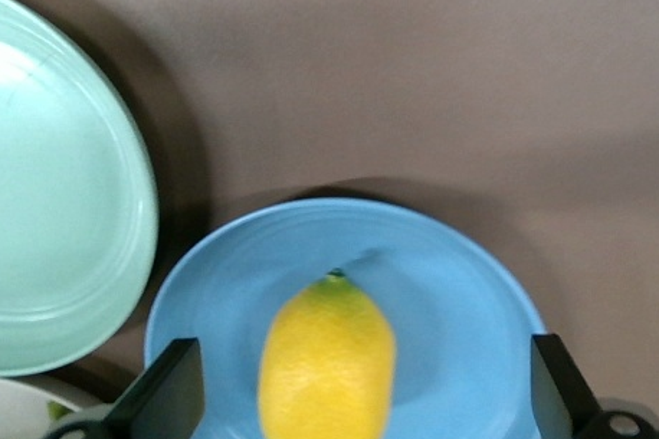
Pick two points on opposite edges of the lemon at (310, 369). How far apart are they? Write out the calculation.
Physical size ~ 5.8 cm
Endpoints: (260, 364), (393, 378)
Size in the image = sqrt((393 - 260)**2 + (378 - 364)**2) = 134 px
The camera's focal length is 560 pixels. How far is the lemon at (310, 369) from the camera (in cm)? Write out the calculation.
Distance = focal length * physical size / size in the image = 560 * 5.8 / 134 = 24.2 cm
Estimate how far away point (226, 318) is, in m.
0.28
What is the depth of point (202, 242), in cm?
24.8
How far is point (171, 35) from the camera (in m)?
0.25
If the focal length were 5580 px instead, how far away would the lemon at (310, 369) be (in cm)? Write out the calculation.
Distance = focal length * physical size / size in the image = 5580 * 5.8 / 134 = 241.5 cm
